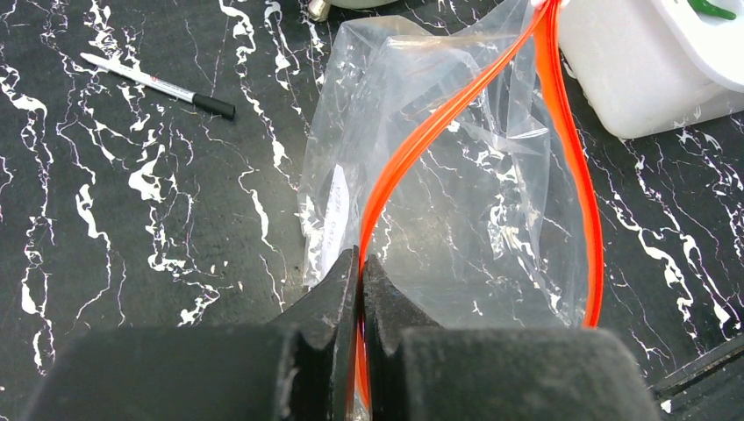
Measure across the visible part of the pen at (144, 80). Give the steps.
Physical size ≈ 16.2 cm
Endpoints: (83, 58), (234, 114)
Size in the image = √((234 − 83)² + (114 − 58)²) = 161 px
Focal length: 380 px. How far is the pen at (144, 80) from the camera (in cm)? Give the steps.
Depth = focal length × physical size ÷ size in the image = 380 × 16.2 ÷ 161 = 38.2 cm
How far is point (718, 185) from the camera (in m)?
0.441
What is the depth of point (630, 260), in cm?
39.4
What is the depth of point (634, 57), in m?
0.369
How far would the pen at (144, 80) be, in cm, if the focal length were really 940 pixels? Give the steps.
Depth = focal length × physical size ÷ size in the image = 940 × 16.2 ÷ 161 = 94.6 cm
